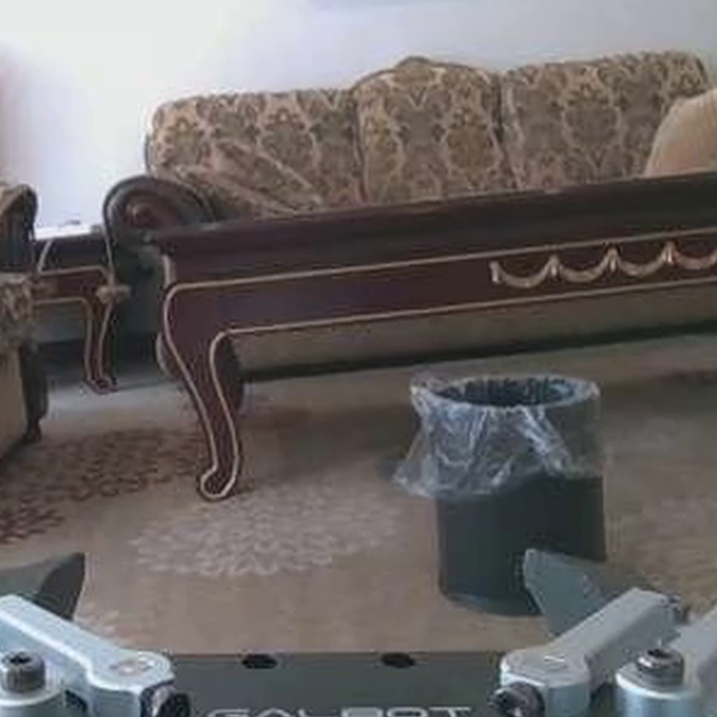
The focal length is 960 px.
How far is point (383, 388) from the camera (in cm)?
264.4
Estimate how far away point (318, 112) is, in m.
3.446
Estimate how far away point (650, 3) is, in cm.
368.8
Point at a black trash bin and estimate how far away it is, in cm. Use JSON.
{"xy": [505, 454], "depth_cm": 114.7}
